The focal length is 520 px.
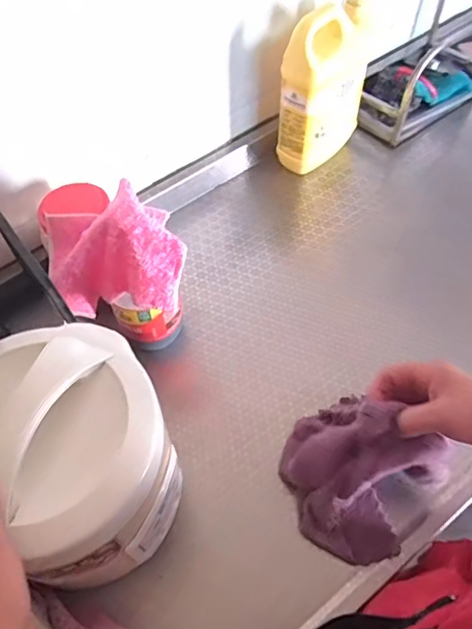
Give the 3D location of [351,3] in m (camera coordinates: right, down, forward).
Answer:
(0.157, -0.425, 0.732)

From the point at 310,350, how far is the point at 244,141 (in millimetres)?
394

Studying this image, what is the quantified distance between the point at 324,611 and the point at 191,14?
0.710 m

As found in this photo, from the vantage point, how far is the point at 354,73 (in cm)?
83.1

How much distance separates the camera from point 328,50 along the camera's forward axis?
28.42 inches

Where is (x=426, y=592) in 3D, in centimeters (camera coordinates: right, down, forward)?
(15.2, 22.5, 41.8)

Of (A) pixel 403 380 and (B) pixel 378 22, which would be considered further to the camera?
(B) pixel 378 22

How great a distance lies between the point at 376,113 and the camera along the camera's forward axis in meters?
0.933

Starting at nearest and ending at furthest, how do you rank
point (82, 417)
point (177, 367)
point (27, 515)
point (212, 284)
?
1. point (27, 515)
2. point (82, 417)
3. point (177, 367)
4. point (212, 284)

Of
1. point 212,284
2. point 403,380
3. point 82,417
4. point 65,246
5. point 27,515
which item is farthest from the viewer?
point 212,284

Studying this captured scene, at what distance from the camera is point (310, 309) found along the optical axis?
2.408ft

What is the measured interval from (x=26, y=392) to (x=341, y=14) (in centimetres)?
63.3

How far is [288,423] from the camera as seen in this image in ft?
2.075

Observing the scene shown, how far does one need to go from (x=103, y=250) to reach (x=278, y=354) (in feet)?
0.902

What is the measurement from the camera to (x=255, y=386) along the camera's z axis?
0.663 m

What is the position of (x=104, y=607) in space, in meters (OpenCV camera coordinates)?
(-0.135, 0.300, 0.509)

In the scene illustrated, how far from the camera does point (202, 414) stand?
0.637 m

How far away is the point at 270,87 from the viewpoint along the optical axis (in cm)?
83.5

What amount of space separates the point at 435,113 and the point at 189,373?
0.679 meters

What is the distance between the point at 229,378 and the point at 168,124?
0.407 meters

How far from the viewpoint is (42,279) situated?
0.514 m

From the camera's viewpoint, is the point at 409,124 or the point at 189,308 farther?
the point at 409,124

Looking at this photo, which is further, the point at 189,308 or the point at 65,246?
the point at 189,308
